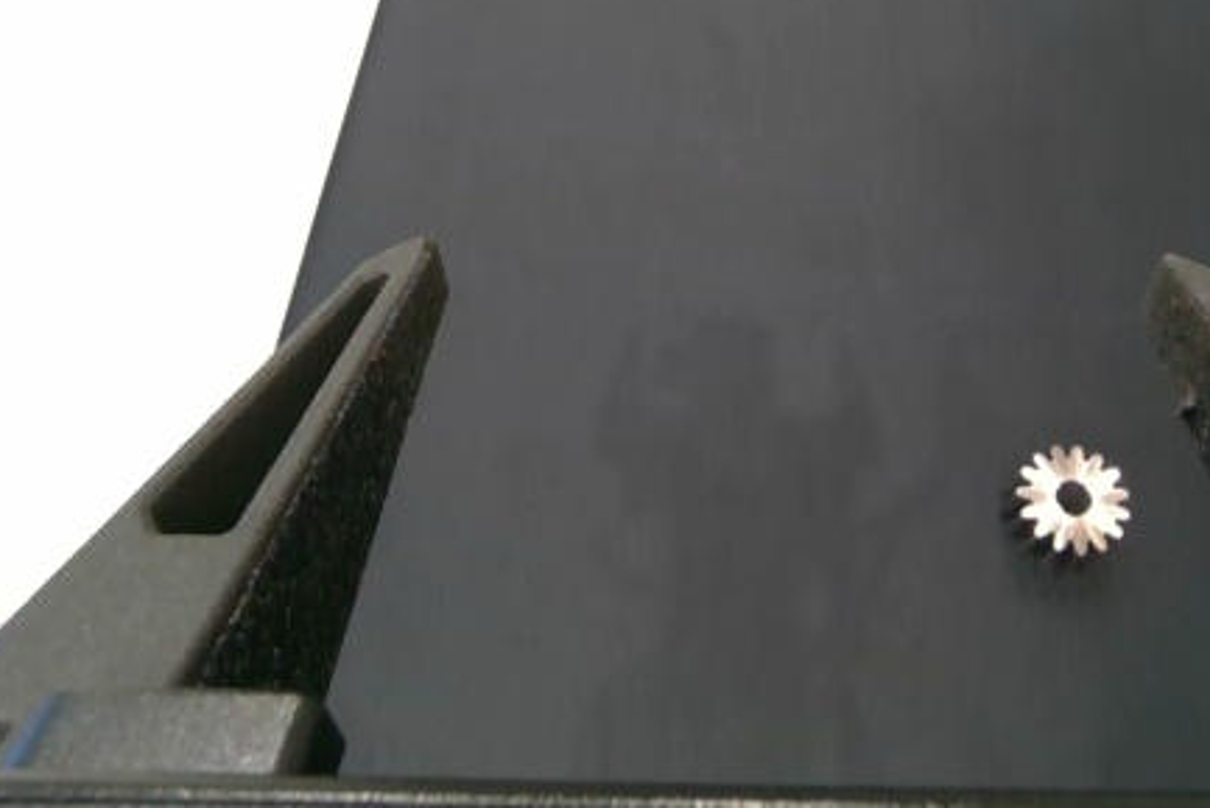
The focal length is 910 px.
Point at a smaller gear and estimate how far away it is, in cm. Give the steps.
Pixel: (1071, 496)
Edges: (1021, 500), (1124, 500)
Apparent span = 1124 − 1021 = 103 px
True span ≈ 5.0 cm
Distance from the camera = focal length × true span / apparent span = 910 × 5.0 / 103 = 44.2 cm
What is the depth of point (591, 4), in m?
0.587
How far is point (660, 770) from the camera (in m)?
0.383
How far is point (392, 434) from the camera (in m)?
0.105
